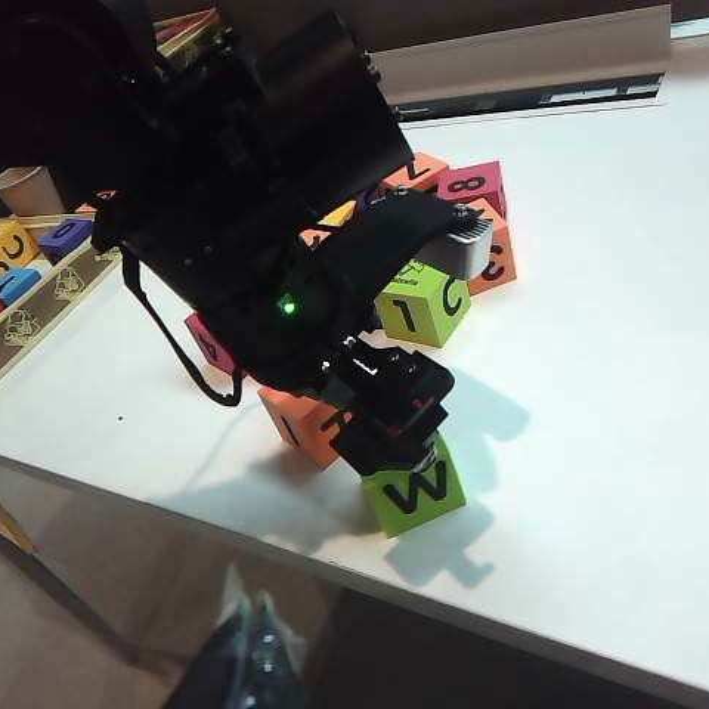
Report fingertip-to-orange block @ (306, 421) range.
33.3 cm
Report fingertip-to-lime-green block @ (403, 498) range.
29.5 cm
